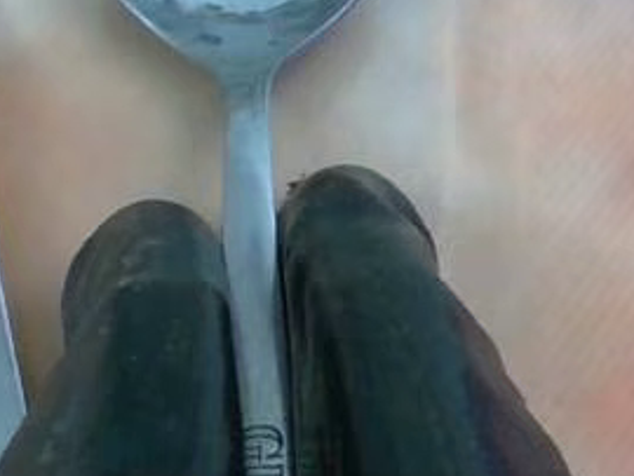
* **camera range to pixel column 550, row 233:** 0.111 m
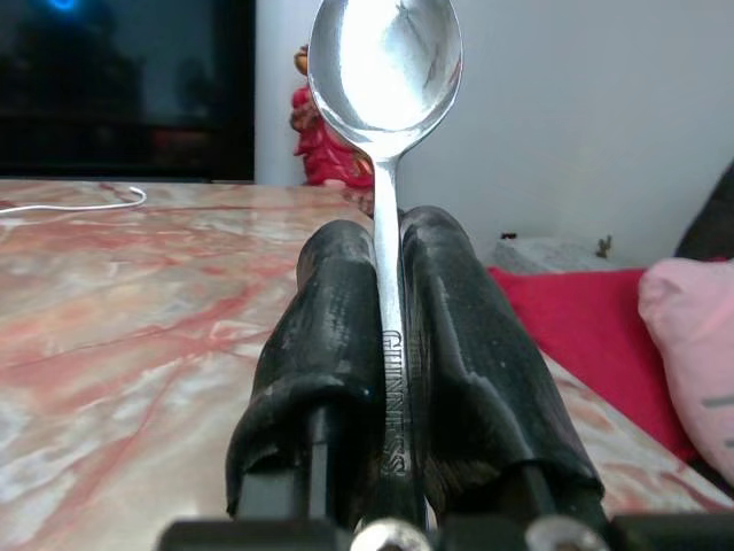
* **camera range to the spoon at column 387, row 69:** 0.115 m
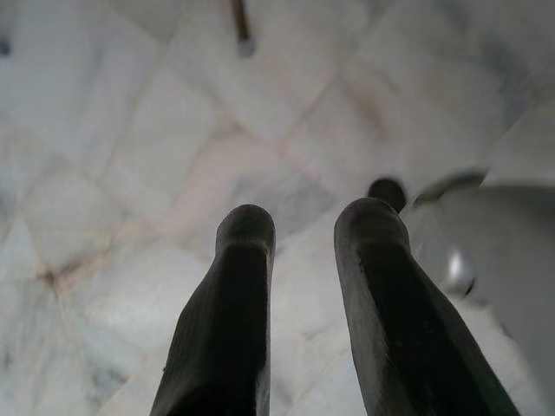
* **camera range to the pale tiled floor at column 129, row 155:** 0.620 m
